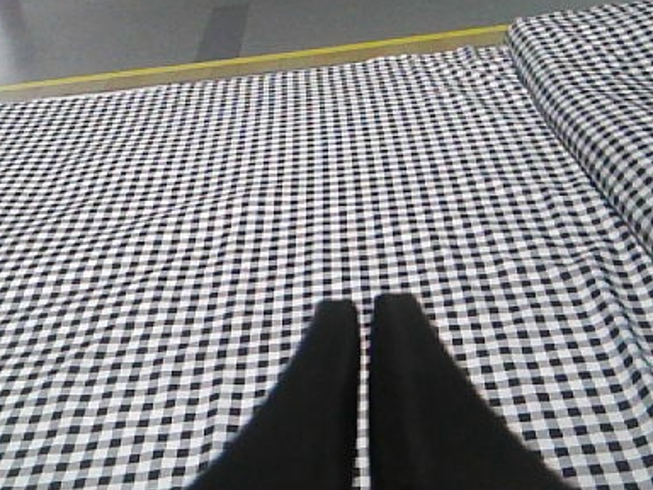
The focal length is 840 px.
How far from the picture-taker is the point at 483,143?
1126mm

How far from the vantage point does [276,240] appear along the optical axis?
0.993m

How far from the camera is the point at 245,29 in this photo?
3249 millimetres

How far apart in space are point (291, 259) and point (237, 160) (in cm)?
28.0

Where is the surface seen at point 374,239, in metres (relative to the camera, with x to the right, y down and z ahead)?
(0.055, -0.006, 0.967)

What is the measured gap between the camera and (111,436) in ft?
2.497

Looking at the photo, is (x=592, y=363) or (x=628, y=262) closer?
(x=592, y=363)

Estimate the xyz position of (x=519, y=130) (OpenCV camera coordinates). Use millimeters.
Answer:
(267, -157, 1145)

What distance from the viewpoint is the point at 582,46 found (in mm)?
1211

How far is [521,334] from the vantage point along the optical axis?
31.20 inches

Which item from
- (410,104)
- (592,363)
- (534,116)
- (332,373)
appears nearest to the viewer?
(332,373)

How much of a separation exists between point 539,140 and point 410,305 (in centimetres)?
104.3

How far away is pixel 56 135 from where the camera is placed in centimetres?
135.9

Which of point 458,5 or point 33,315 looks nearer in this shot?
point 33,315

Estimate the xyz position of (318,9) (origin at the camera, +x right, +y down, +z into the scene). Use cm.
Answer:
(-3.3, -95.3, 334.5)

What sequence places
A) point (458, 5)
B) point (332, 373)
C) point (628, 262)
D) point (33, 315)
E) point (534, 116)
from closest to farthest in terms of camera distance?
point (332, 373) → point (628, 262) → point (33, 315) → point (534, 116) → point (458, 5)

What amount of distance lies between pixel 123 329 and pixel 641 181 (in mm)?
565

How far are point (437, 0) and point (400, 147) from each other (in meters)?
2.266

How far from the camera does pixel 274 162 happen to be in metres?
1.165

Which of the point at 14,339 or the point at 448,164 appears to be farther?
the point at 448,164

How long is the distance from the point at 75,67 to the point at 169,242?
2.342 metres

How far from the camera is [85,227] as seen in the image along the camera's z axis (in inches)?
42.79

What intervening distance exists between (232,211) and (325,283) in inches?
8.47
